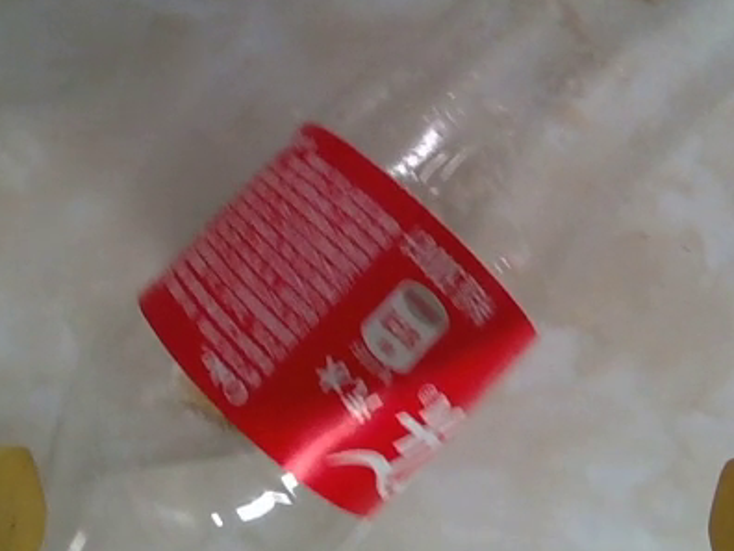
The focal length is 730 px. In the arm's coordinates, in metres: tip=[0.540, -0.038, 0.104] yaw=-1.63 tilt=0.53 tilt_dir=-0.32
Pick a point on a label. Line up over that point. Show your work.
Label: at (340, 318)
Where the gripper would land: (359, 450)
Offset right in the image ≈ -0.003 m
Offset up in the image ≈ 0.021 m
Image right, in the arm's axes = (cos(yaw), sin(yaw)) = (cos(-1.63), sin(-1.63)) = (-0.059, -0.998)
Image up, in the arm's axes = (-sin(yaw), cos(yaw)) = (0.998, -0.059)
Move = offset right × image right + offset up × image up = -0.003 × (-0.059, -0.998) + 0.021 × (0.998, -0.059) = (0.021, 0.002) m
Goal = tip + move = (0.540, -0.038) + (0.021, 0.002) = (0.561, -0.036) m
Length of the move = √(0.021² + 0.002²) = 0.021 m
Lined up before moving (within 0.02 m)? 0.021 ≥ 0.02, so no
